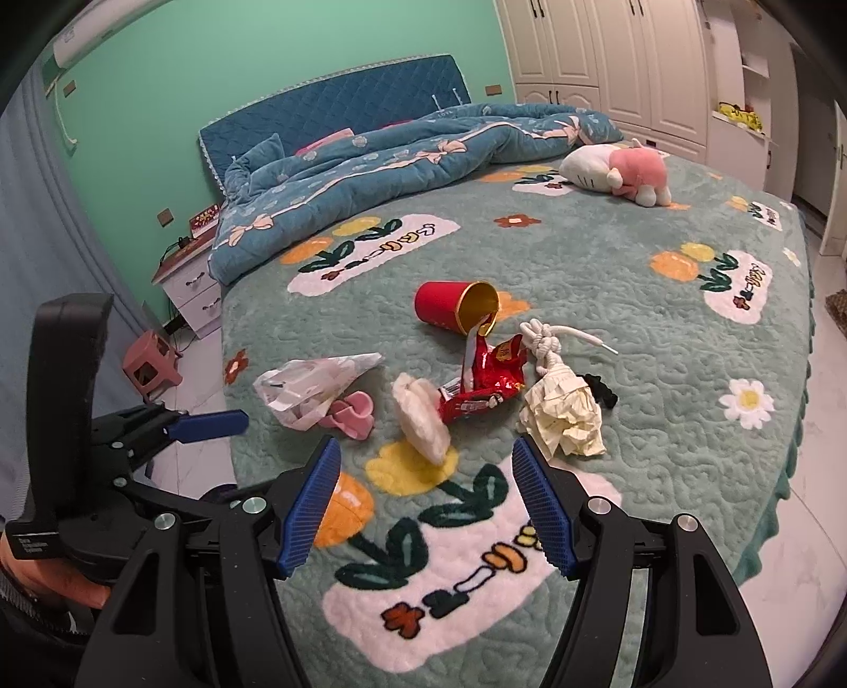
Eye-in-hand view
The red paper cup seen at 456,307 is roughly 2.1 in across.
Comparing how far the nightstand seen at 194,289 and the blue quilt seen at 381,159 are from the camera, the nearer is the blue quilt.
The camera is separated from the white tissue wad seen at 421,418 by 9.4 in.
The estimated depth of the stool seen at 151,365 from the camera is 47.6 in.
